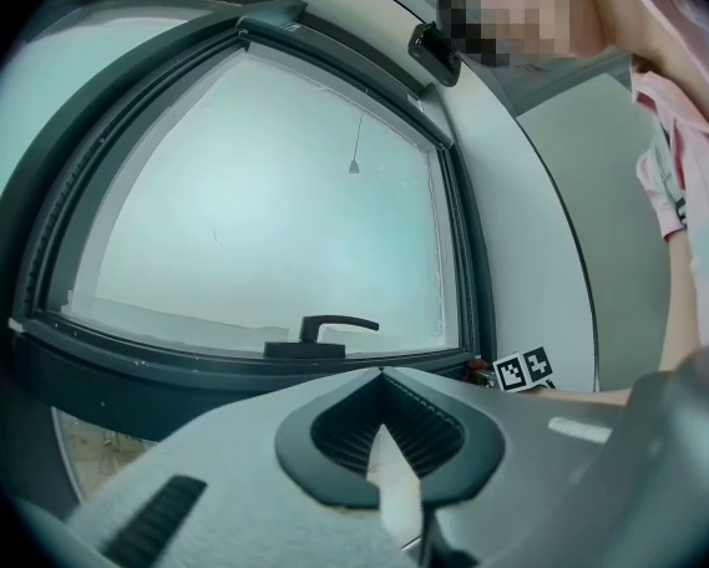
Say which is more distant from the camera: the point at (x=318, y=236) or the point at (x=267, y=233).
The point at (x=318, y=236)
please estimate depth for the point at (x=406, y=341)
About 401 mm
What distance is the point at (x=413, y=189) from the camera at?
About 537 mm
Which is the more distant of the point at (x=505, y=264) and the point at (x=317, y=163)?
The point at (x=505, y=264)
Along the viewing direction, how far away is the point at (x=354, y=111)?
About 481 mm
